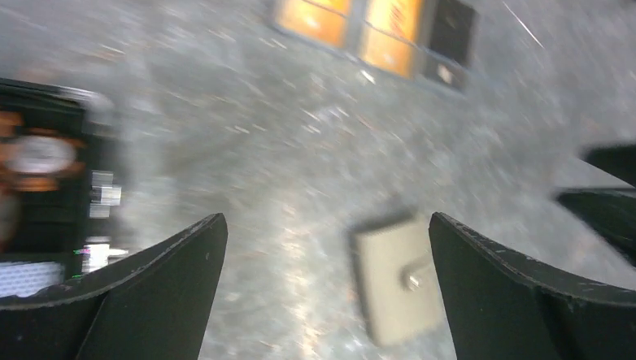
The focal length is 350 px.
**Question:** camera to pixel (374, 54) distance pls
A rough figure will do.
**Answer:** 324 millimeters.

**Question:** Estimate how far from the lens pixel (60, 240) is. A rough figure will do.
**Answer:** 215 millimeters.

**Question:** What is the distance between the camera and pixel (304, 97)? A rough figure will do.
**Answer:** 300 millimeters.

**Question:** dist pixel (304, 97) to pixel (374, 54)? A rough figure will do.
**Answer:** 82 millimeters.

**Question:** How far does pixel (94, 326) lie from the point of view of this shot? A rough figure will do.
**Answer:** 69 millimeters.

